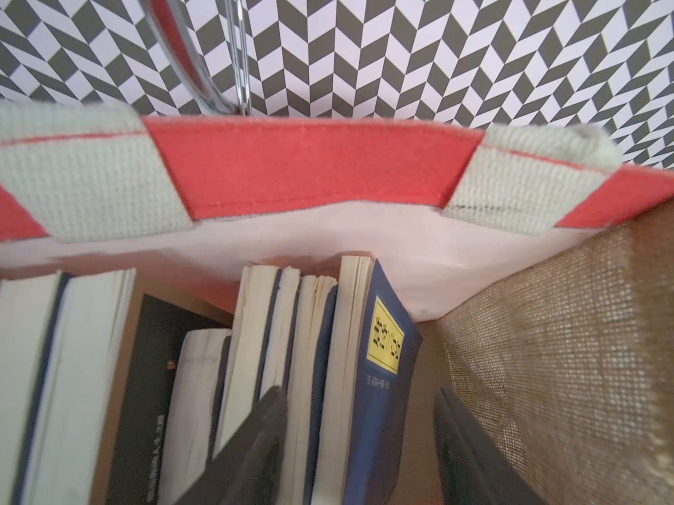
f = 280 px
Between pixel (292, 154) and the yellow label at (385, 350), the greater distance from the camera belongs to the yellow label at (385, 350).
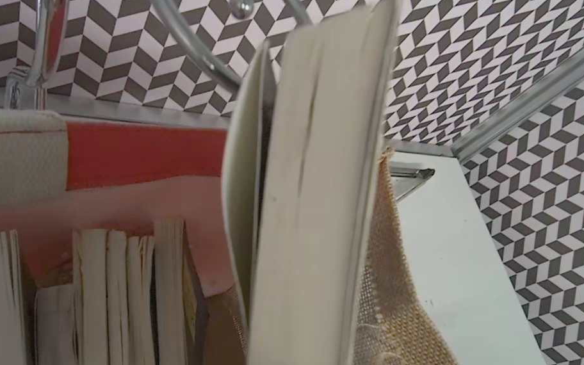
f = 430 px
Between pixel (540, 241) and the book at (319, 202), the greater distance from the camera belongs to pixel (540, 241).
